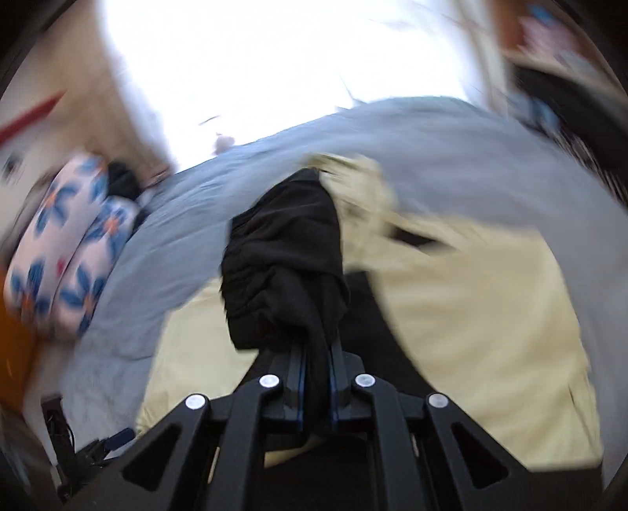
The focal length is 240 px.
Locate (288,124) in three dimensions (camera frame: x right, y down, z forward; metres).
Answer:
(-0.130, -0.714, 1.020)

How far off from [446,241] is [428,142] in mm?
344

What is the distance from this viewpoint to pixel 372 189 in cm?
36.7

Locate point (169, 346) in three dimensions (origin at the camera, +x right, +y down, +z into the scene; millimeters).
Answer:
(-221, 116, 305)

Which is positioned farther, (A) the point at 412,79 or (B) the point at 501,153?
(A) the point at 412,79

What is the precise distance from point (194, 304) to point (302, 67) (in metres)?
1.091

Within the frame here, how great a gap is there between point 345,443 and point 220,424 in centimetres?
15.5

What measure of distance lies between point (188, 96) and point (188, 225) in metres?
0.944

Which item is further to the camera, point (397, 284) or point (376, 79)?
point (376, 79)

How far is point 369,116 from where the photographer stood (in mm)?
688

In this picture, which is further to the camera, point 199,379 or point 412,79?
point 412,79

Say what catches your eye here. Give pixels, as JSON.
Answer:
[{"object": "black garment", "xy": [283, 260]}]

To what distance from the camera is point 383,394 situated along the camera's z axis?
0.067 meters

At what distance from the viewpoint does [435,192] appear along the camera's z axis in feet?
1.158

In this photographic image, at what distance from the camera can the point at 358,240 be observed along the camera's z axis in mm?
327

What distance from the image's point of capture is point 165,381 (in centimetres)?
25.6

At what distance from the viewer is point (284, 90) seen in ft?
3.007

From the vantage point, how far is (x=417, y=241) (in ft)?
0.968
